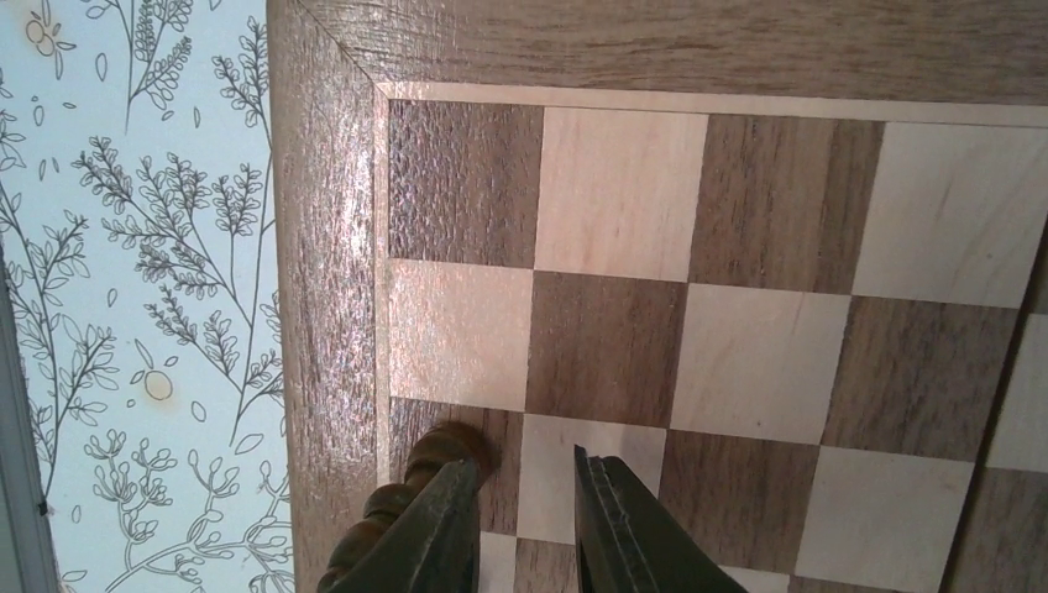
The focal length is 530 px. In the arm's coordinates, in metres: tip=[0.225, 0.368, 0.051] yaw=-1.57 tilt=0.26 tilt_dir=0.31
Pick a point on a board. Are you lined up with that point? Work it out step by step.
Board: at (754, 358)
Spot straight below the gripper: (544, 444)
Offset right in the picture ≈ 0.041 m
Offset up in the picture ≈ 0.021 m
Picture right, in the arm's axes = (cos(yaw), sin(yaw)) = (cos(-1.57), sin(-1.57)) = (0.001, -1.000)
Picture up, in the arm's axes = (-sin(yaw), cos(yaw)) = (1.000, 0.001)
Move = offset right × picture right + offset up × picture up = 0.041 × (0.001, -1.000) + 0.021 × (1.000, 0.001) = (0.021, -0.041) m
Target = tip + move = (0.225, 0.368) + (0.021, -0.041) = (0.246, 0.327) m
Distance to move = √(0.021² + (-0.041)²) = 0.046 m
Lined up (within 0.02 m)? 0.046 ≥ 0.02, so no
